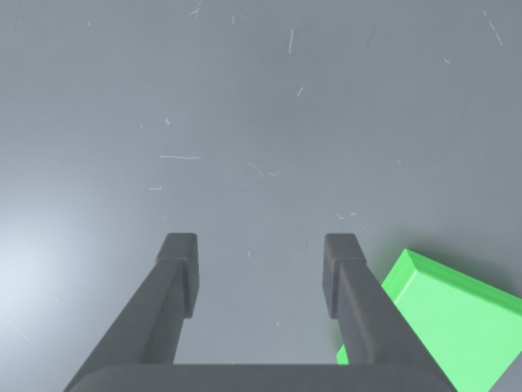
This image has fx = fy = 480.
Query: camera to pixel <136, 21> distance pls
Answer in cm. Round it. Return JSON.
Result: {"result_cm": 20}
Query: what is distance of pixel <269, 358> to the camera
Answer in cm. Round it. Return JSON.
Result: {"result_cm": 26}
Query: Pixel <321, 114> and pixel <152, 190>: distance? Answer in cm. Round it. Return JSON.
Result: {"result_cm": 9}
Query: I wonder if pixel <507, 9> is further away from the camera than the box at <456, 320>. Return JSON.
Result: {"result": false}
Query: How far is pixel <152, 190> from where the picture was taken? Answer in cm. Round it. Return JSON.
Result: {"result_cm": 23}
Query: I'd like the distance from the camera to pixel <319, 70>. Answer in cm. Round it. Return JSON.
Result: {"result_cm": 21}
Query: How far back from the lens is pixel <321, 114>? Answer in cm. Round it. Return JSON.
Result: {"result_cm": 21}
